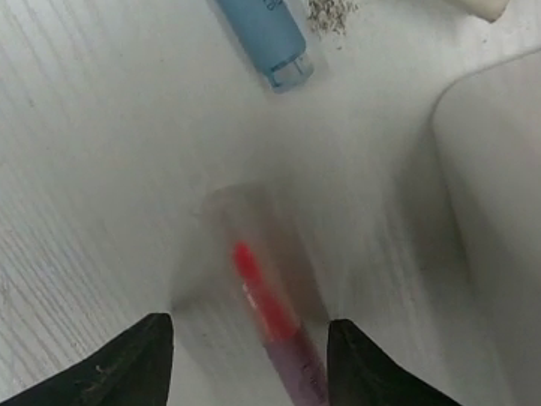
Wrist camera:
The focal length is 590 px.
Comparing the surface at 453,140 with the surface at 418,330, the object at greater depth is the surface at 418,330.
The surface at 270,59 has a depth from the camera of 116 mm.
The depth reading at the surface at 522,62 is 119 mm.
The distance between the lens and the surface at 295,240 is 142 mm.
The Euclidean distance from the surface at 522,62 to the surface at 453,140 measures 24 mm.
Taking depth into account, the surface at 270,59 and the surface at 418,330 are 81 mm apart.
